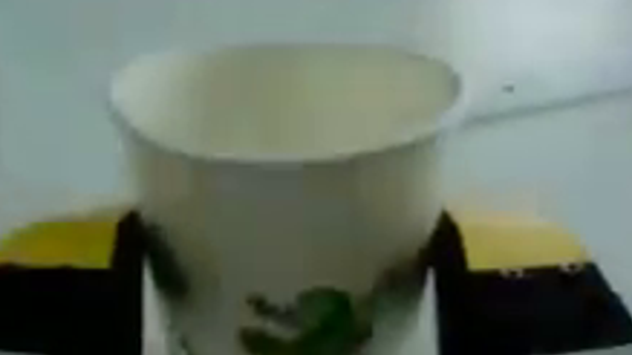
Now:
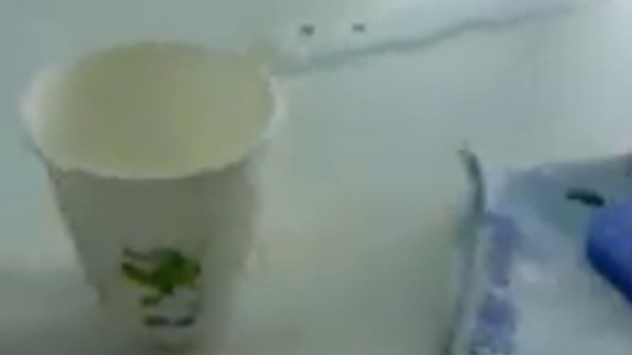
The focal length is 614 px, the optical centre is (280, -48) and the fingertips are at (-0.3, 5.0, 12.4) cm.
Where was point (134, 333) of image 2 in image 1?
out of view
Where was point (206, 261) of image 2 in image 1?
[375, 322]
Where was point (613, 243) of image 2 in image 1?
out of view
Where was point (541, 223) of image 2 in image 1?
out of view
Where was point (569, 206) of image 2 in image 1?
out of view
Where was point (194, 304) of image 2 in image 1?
out of view
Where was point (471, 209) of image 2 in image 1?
out of view
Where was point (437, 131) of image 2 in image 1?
[587, 200]
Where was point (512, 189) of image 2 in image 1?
out of view
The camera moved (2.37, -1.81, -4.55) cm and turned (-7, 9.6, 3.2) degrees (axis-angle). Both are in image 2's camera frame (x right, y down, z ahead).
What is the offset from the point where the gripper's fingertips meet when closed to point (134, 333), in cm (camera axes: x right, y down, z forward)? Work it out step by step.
Same point in image 1: out of view, so can't triangulate
Depth by eye ≈ 15.5 cm
Right of the camera ≈ -4.4 cm
Down from the camera ≈ 11.5 cm
From the fingertips = (right, down, depth) − fingertips = (-4.4, 11.5, 15.5) − (-0.3, 5.0, 12.4) = (-4.1, 6.5, 3.1) cm
Between the fingers? no
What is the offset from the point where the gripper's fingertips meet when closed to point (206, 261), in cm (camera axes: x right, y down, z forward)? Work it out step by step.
Same point in image 1: (375, 322)
Lens distortion: too large to triangulate
Depth by eye ≈ 14.4 cm
Right of the camera ≈ -1.9 cm
Down from the camera ≈ 8.0 cm
From the fingertips = (right, down, depth) − fingertips = (-1.9, 8.0, 14.4) − (-0.3, 5.0, 12.4) = (-1.6, 3.0, 2.0) cm
Between the fingers? no
